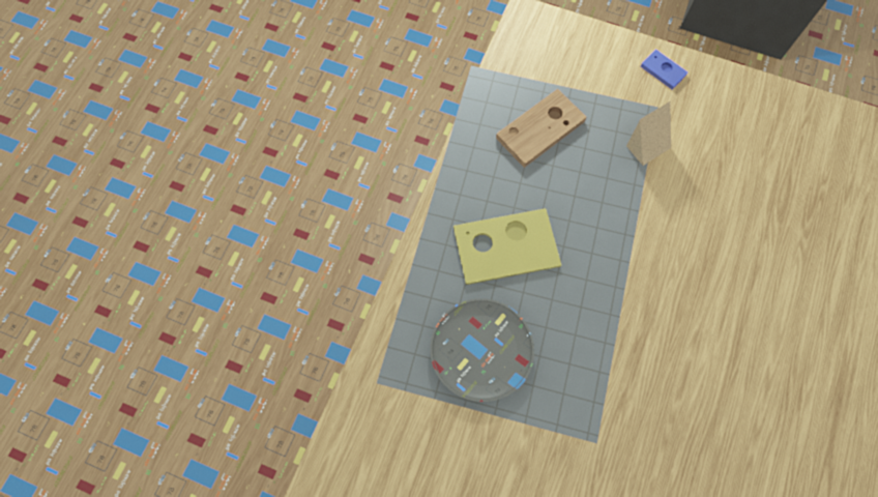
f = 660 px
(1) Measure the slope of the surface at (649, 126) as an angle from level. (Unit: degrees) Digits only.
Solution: 62
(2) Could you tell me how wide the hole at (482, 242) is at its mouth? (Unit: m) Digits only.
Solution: 0.037
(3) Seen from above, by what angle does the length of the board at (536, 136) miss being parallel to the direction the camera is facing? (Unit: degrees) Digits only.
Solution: 53
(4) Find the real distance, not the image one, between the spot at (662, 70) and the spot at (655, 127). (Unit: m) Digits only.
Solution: 0.170
